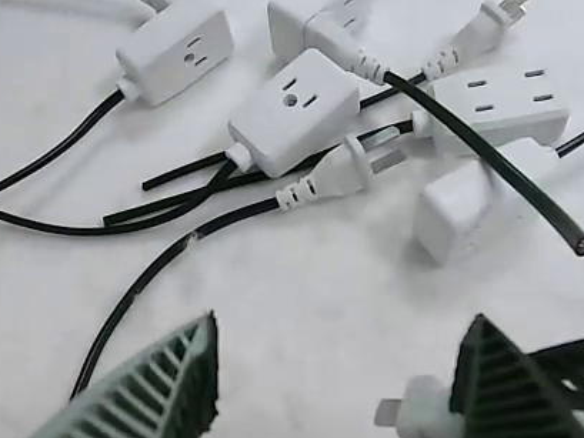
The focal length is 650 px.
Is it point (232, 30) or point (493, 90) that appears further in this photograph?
point (232, 30)

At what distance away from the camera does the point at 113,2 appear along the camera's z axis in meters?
0.33

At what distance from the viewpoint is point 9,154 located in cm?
29.6

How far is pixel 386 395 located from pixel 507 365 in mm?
121

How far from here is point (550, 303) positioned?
24.3 centimetres

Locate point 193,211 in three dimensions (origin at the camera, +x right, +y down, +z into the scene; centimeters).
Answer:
(-4.1, -0.3, 27.1)

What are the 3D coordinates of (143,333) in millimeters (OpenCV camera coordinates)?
(-57, 44, 247)

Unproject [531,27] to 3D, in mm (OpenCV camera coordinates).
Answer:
(103, -83, 290)

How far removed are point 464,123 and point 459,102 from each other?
2.4 centimetres

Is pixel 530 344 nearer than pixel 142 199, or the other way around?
pixel 530 344

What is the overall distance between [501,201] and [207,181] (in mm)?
118

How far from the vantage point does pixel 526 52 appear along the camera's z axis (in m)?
0.28

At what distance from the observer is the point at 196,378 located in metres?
0.12

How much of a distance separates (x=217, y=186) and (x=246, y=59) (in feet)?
0.24

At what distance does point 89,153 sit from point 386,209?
137 millimetres

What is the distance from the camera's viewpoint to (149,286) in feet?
0.84

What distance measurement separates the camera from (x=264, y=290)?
0.25m

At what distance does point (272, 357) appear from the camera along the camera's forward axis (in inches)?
9.44

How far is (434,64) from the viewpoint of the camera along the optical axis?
0.28m

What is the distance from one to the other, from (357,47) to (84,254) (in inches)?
5.62

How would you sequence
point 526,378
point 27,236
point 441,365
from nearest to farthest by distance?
point 526,378
point 441,365
point 27,236

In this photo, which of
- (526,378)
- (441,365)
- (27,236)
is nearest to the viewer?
(526,378)

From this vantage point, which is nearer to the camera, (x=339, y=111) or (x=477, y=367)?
(x=477, y=367)
